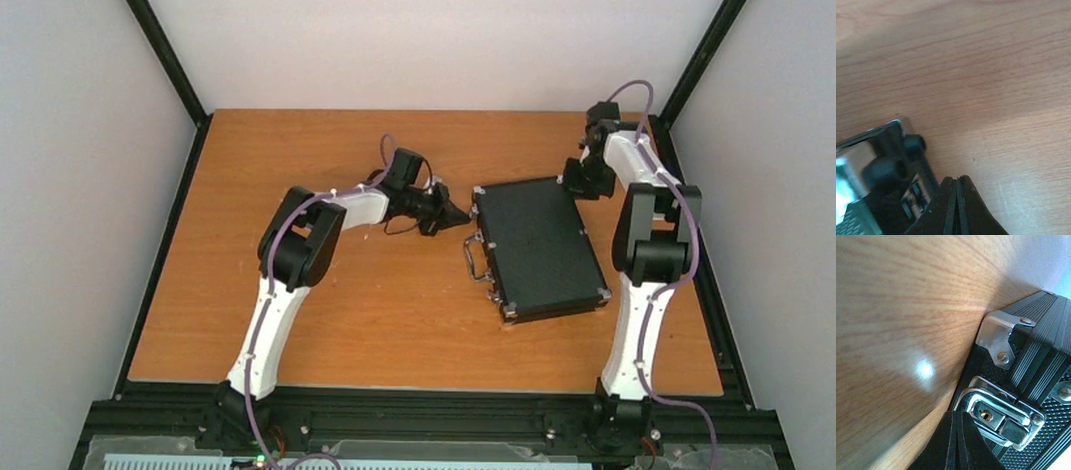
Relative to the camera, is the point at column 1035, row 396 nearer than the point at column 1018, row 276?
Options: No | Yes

Yes

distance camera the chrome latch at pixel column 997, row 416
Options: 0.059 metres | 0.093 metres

0.093 metres

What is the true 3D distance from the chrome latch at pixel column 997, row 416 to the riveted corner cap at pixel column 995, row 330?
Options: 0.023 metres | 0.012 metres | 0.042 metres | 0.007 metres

0.042 metres

